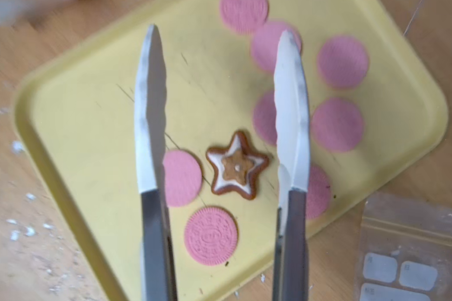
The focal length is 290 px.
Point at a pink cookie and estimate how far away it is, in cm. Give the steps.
Location: (211, 233)
Edges: (184, 236), (237, 236)
Size in pixels = 237 - 184 = 53 px
True size ~ 4.2 cm
Distance from the camera = focal length * true size / size in pixels = 290 * 4.2 / 53 = 23.0 cm
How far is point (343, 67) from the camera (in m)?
0.25
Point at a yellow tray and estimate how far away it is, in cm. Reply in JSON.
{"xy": [72, 115], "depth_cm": 24.1}
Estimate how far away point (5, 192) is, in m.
0.23
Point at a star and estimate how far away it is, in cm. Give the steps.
Location: (236, 161)
Edges: (207, 159), (264, 168)
Size in pixels = sqrt((264 - 207)**2 + (168 - 159)**2) = 58 px
True size ~ 4.5 cm
Distance from the camera = focal length * true size / size in pixels = 290 * 4.5 / 58 = 22.5 cm
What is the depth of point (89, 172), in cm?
23.6
